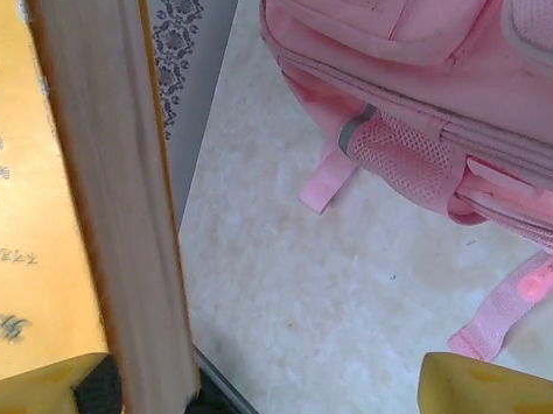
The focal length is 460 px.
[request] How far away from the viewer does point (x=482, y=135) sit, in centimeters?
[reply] Somewhere near 21.2 cm.
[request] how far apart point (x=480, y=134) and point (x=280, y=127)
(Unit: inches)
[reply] Just about 13.3 in.
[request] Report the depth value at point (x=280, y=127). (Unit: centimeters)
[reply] Its depth is about 53.4 cm.
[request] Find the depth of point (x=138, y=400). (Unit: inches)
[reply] Looks like 5.1 in.
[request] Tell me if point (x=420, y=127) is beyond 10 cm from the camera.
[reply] Yes.
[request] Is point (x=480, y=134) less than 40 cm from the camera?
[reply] Yes.
